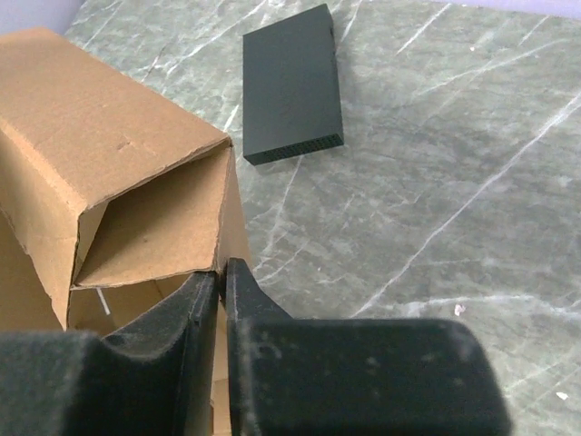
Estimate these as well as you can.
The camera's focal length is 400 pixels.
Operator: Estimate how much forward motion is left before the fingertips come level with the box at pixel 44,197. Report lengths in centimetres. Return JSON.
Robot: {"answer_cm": 2.0}
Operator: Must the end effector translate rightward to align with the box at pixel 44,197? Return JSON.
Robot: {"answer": false}
